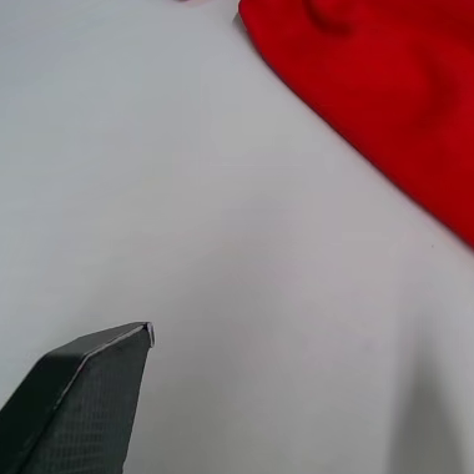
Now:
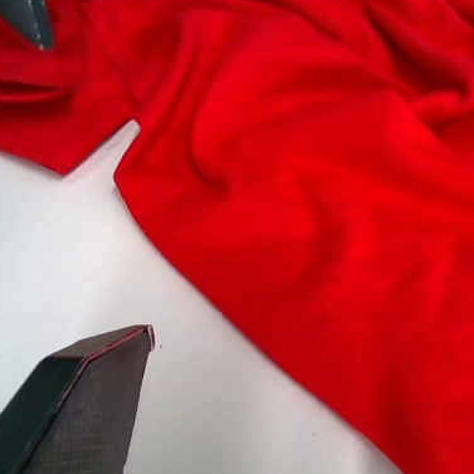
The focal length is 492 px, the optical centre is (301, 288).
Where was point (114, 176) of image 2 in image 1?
[238, 5]
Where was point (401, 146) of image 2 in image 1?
out of view
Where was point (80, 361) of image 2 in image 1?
on the gripper
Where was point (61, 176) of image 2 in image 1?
out of view
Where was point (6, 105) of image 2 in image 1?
out of view
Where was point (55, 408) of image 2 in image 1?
on the gripper
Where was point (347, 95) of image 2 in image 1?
out of view
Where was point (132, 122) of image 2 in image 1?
out of view
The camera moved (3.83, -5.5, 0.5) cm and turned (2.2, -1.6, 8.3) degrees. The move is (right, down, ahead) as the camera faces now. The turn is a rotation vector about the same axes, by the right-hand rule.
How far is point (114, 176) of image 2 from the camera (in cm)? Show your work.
Match in image 1: (238, 5)
Lens distortion: small
Without the rotation = (238, 5) rotated by (-2.2, 1.6, -8.3) degrees = (215, 41)
Shift in y = 41 − 176 = -135 px
Pixels from centre = 41 − 288 = -247 px
Depth = (focal length × move down − pixels from centre × move ahead) ÷ shift = (492 × (-5.5) − (-247) × 0.5) ÷ (-135) = (-2706 − (-123.5)) ÷ (-135) = -2582.5 ÷ (-135) = 19.1 cm
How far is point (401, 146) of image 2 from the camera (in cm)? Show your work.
Match in image 1: out of view, so can't triangulate
Depth ≈ 19.5 cm
